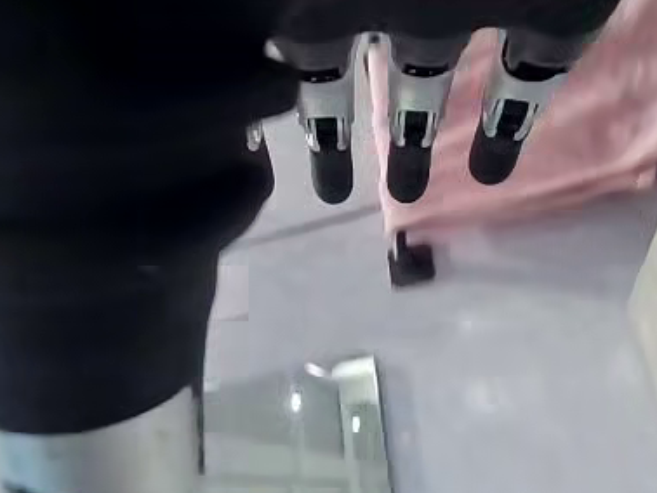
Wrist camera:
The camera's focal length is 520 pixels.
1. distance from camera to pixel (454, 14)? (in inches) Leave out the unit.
2.7
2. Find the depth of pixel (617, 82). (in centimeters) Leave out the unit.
66.3
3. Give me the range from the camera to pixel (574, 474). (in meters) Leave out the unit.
0.521
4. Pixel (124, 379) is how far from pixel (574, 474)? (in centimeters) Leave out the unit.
58.2
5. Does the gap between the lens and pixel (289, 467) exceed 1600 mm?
No
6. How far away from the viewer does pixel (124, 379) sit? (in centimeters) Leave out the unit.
6.5
